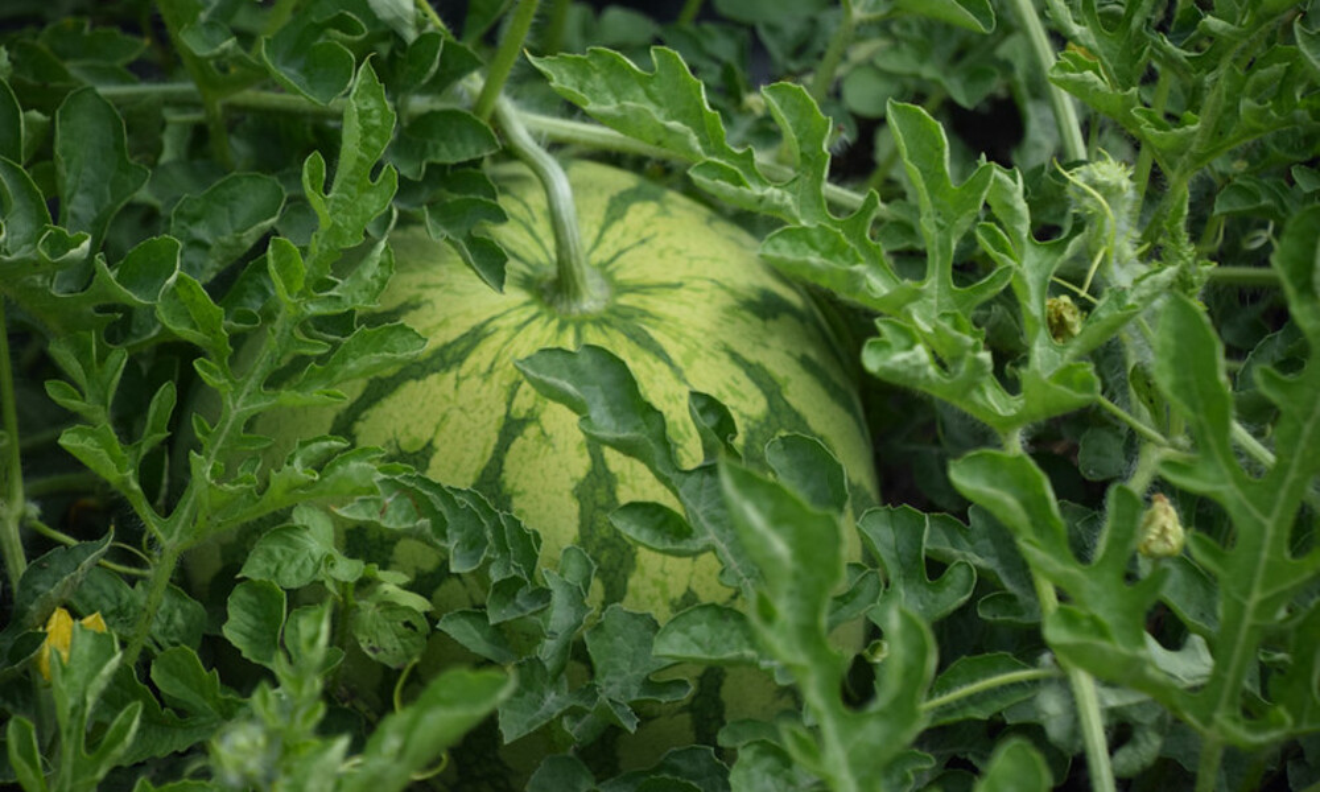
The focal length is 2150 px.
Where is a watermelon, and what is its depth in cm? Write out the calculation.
Location: (648, 325)
Endpoints: (258, 420), (844, 362)
Apparent size = √((844 - 258)² + (420 - 362)²) = 589 px
Physical size ≈ 21.6 cm
Distance = focal length × physical size / apparent size = 2150 × 21.6 / 589 = 78.8 cm
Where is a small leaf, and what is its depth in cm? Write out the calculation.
Location: (93, 164)
Endpoints: (87, 89), (98, 246)
Apparent size = √((98 - 87)² + (246 - 89)²) = 157 px
Physical size ≈ 5.7 cm
Distance = focal length × physical size / apparent size = 2150 × 5.7 / 157 = 78.1 cm
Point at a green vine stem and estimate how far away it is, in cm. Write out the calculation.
Location: (532, 123)
Endpoints: (104, 91), (889, 210)
Apparent size = √((889 - 104)² + (210 - 91)²) = 794 px
Physical size ≈ 31.5 cm
Distance = focal length × physical size / apparent size = 2150 × 31.5 / 794 = 85.3 cm
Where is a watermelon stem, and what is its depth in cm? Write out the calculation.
Location: (564, 221)
Endpoints: (506, 99), (590, 310)
Apparent size = √((590 - 506)² + (310 - 99)²) = 227 px
Physical size ≈ 8.5 cm
Distance = focal length × physical size / apparent size = 2150 × 8.5 / 227 = 80.5 cm
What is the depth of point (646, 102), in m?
0.690
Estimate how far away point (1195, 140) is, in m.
0.725
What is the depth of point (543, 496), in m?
0.745
